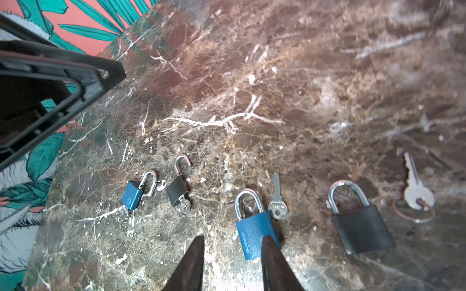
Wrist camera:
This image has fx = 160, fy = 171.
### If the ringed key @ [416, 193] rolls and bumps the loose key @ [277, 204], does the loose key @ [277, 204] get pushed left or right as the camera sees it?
Left.

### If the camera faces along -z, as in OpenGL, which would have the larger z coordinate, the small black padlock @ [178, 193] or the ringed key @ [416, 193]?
The ringed key.

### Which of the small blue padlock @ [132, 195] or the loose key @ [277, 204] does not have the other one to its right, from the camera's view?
The loose key.

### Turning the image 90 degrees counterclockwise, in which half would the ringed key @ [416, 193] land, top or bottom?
Top.

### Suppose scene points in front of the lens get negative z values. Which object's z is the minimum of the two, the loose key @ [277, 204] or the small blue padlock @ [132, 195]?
The small blue padlock.

